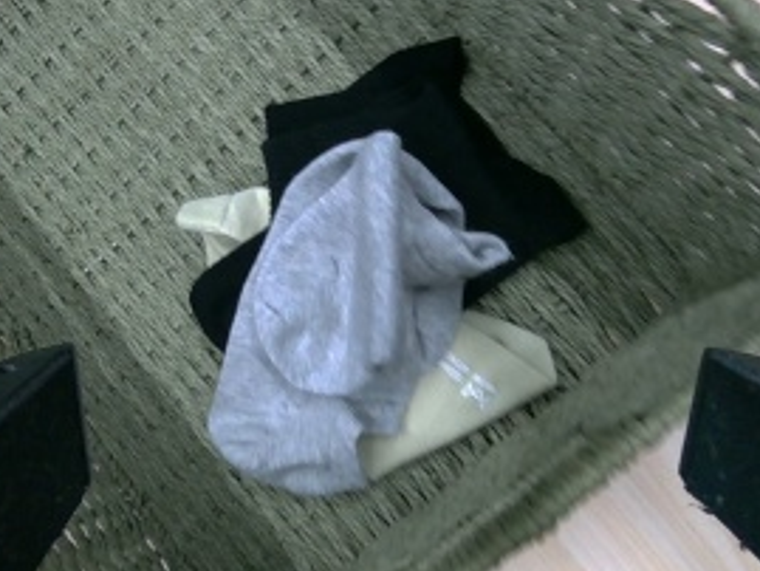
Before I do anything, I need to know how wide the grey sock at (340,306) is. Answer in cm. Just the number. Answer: 8.0
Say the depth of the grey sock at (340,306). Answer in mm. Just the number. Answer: 232
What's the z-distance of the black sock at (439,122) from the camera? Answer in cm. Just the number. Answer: 24.1
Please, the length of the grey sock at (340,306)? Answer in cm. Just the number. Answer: 13.7
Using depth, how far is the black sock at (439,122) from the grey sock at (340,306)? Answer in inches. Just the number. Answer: 3.3
